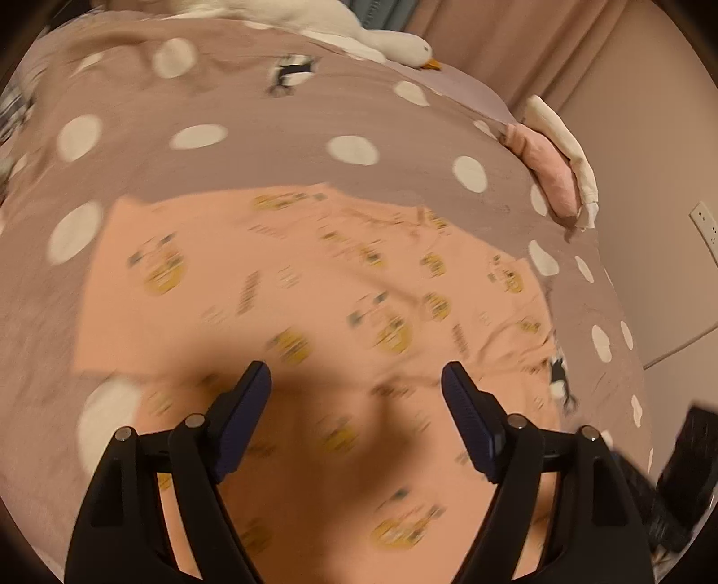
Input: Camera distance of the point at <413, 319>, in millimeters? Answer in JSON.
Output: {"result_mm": 226}
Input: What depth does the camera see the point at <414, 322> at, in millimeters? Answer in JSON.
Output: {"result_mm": 225}
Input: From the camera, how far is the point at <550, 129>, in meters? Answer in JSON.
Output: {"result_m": 0.37}
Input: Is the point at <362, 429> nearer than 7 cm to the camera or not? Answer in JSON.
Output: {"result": false}
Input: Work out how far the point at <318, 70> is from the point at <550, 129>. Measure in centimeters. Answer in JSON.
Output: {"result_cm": 44}
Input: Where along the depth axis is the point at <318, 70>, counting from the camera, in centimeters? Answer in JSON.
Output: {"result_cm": 32}
